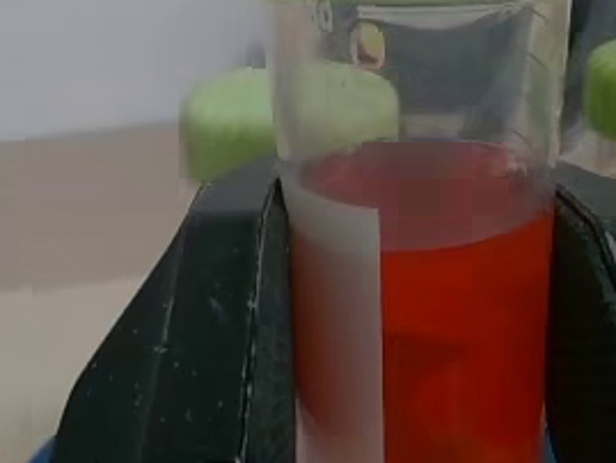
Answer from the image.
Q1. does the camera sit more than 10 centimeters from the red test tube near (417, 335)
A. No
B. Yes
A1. A. No

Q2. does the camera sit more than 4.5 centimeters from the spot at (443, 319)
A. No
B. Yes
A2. B. Yes

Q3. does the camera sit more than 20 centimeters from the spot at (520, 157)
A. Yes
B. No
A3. B. No

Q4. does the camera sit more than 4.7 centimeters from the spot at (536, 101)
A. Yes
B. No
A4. A. Yes

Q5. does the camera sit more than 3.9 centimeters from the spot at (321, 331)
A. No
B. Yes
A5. B. Yes

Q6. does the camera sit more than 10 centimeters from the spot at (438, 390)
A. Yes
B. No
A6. B. No

